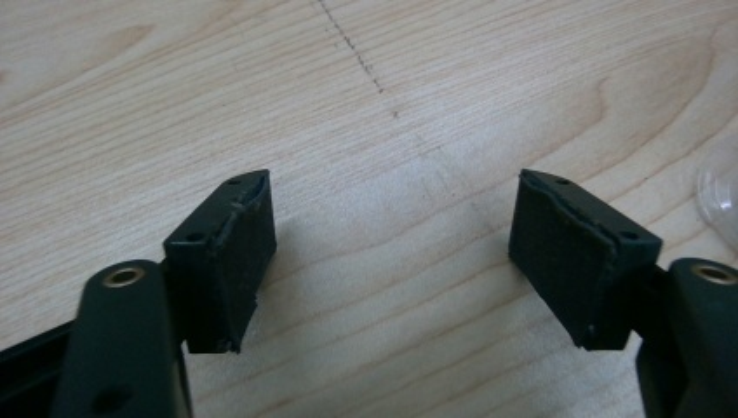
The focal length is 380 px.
Query: How far from the camera would you say point (39,289) is (cm)?
Result: About 9.9 centimetres
Query: Could you estimate how far point (194,384) is from the camera (cm)?
Result: About 9.1 centimetres
Query: Where along the depth axis is point (77,115), counting from the camera (cm)?
Result: About 12.2 centimetres
Query: I'd like to know how much farther point (625,54) is than point (114,176) from where the camera is. (Unit: cm)
Result: About 2.4 centimetres
Query: What's the camera's distance to point (211,330) (cm)?
Result: About 6.9 centimetres
Query: What distance is there between point (77,115) and point (39,289) (cm)?
Result: About 5.7 centimetres
Query: So how far away from us is point (176,49) in this picture (cm)?
Result: About 13.4 centimetres
